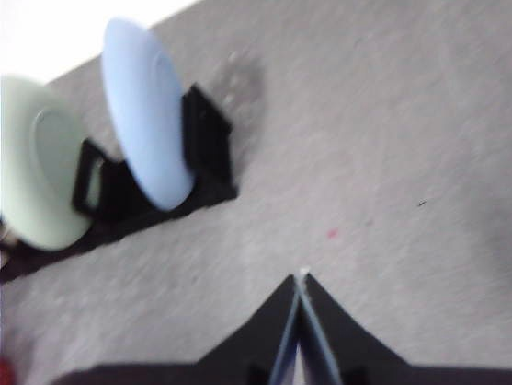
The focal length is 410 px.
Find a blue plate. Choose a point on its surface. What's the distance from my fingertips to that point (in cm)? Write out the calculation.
Where the fingertips would meet: pixel (301, 284), depth ≈ 13.4 cm
Blue plate: pixel (140, 78), depth ≈ 35.6 cm
Forward = object depth - fingertip depth = 35.6 - 13.4 = 22.2 cm
Right of the fingertips ≈ -13.8 cm
Down from the fingertips ≈ -13.3 cm
Straight-line distance = sqrt(forward^2 + right^2 + down^2) = sqrt(22.2^2 + (-13.8)^2 + (-13.3)^2) = 29.3 cm
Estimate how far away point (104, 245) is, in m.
0.52
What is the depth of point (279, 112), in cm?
50.4
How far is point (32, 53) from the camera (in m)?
0.74
